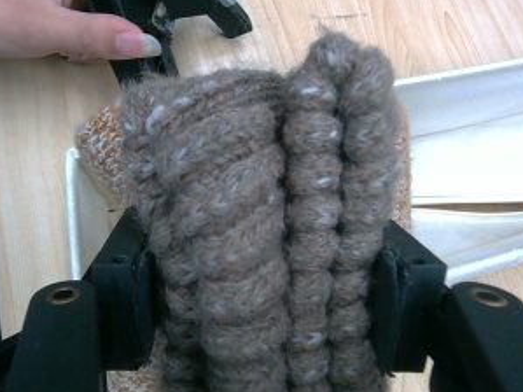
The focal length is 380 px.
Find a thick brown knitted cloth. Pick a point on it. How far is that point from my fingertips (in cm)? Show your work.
Where the fingertips would meet: pixel (246, 224), depth ~ 11.2 cm
Thick brown knitted cloth: pixel (261, 163), depth ~ 7.2 cm
Forward = object depth - fingertip depth = 7.2 - 11.2 = -4.0 cm
Right of the fingertips ~ 0.0 cm
Down from the fingertips ~ -1.4 cm
Straight-line distance = sqrt(forward**2 + right**2 + down**2) = sqrt((-4.0)**2 + 0.0**2 + (-1.4)**2) = 4.2 cm
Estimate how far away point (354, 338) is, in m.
0.079
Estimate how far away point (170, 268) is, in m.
0.076
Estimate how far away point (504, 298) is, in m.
0.066
